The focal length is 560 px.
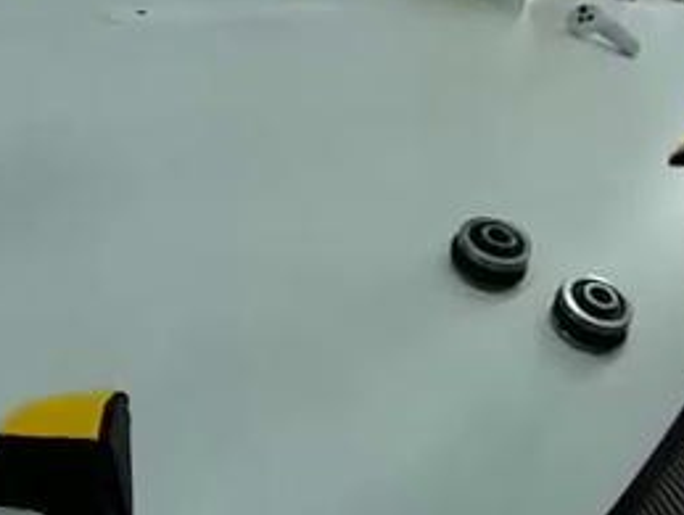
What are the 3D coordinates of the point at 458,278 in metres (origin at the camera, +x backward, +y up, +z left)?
(-0.294, -0.012, -0.061)

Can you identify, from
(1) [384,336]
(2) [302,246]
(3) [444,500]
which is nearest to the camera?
(3) [444,500]

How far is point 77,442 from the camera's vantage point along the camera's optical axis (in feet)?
0.306

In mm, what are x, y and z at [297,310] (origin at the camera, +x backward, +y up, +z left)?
(-261, -25, 21)

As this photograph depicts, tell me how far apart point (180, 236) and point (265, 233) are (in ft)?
0.150

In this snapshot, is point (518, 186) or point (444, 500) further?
point (518, 186)

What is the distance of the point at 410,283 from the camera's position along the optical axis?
0.285 meters

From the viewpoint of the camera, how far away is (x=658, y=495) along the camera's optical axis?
206 millimetres

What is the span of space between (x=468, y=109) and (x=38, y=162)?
0.353 metres

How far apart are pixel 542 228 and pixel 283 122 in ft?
0.649

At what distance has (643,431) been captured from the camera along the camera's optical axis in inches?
8.70

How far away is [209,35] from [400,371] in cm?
40.9

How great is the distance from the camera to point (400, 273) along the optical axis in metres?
0.291

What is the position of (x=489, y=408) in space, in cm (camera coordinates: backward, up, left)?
(-22.9, -6.6, -6.0)

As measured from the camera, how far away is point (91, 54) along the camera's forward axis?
441 millimetres

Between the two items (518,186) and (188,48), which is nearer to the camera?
(518,186)

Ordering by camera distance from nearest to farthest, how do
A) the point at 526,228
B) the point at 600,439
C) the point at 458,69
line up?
1. the point at 600,439
2. the point at 526,228
3. the point at 458,69

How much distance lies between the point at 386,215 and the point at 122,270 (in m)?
0.155

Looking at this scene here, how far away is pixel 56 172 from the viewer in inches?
12.06

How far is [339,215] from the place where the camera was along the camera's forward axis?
323mm

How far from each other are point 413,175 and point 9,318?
26.4 cm

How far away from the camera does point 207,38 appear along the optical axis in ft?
1.663
